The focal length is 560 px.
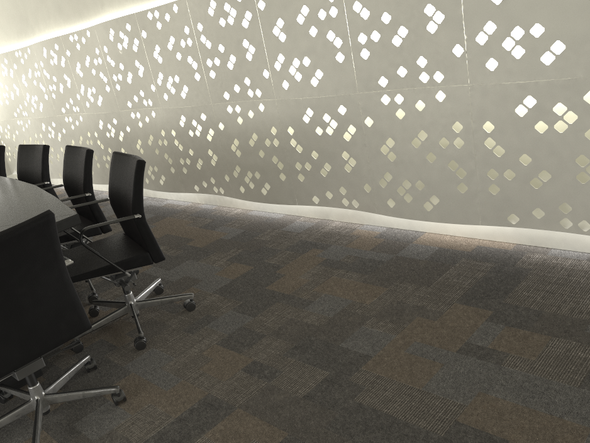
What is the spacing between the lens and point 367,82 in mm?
2746

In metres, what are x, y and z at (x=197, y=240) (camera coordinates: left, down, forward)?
(0.62, 0.12, 3.51)

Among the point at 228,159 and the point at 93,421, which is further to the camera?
the point at 228,159

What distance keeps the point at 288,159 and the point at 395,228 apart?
76cm

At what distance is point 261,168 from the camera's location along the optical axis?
3.52 m

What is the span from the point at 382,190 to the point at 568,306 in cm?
115

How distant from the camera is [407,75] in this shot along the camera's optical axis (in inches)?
102

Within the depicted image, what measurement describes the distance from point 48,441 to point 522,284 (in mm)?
1865

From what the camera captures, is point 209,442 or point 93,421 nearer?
point 209,442

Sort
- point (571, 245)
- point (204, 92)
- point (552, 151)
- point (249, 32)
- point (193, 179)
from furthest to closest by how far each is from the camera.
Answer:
point (193, 179) → point (204, 92) → point (249, 32) → point (571, 245) → point (552, 151)

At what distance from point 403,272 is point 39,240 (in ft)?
5.01

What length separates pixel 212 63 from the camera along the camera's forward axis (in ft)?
11.7

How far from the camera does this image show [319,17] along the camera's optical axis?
2.79 meters

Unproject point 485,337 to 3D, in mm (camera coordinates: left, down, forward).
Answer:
(-671, 409, 1959)

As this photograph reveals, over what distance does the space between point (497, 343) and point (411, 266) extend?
2.38ft

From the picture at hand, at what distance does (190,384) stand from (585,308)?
146 centimetres

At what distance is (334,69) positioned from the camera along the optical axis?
2830mm

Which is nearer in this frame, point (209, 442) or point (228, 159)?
point (209, 442)

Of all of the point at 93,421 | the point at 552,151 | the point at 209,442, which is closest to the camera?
the point at 209,442

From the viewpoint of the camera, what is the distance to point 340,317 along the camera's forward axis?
2281 millimetres

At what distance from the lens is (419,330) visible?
6.84 feet

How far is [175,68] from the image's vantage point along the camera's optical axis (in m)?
3.74

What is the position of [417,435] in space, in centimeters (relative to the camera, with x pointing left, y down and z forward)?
(-35, 61, 159)
